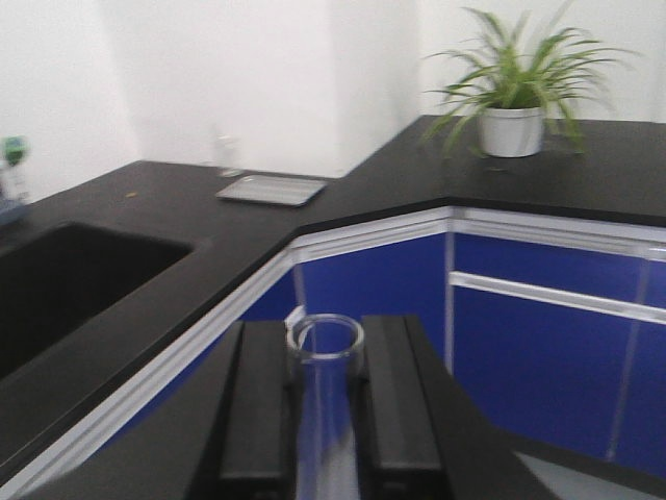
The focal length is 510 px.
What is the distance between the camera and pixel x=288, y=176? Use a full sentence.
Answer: The depth of pixel x=288, y=176 is 1335 mm.
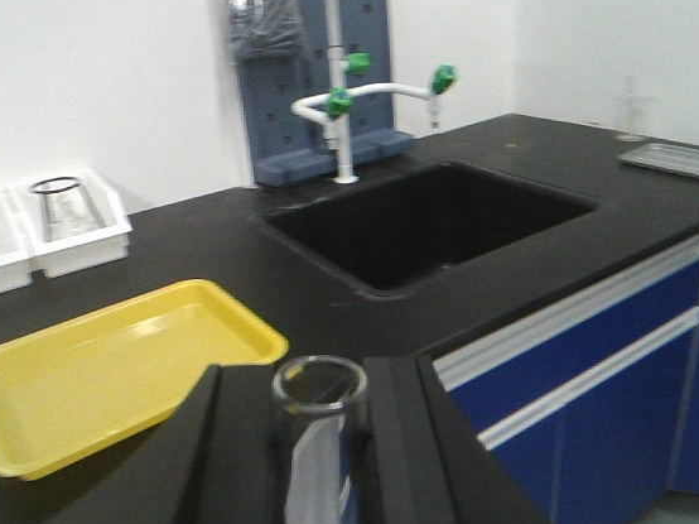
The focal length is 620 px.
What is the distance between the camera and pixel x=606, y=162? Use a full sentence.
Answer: The depth of pixel x=606, y=162 is 1354 mm.
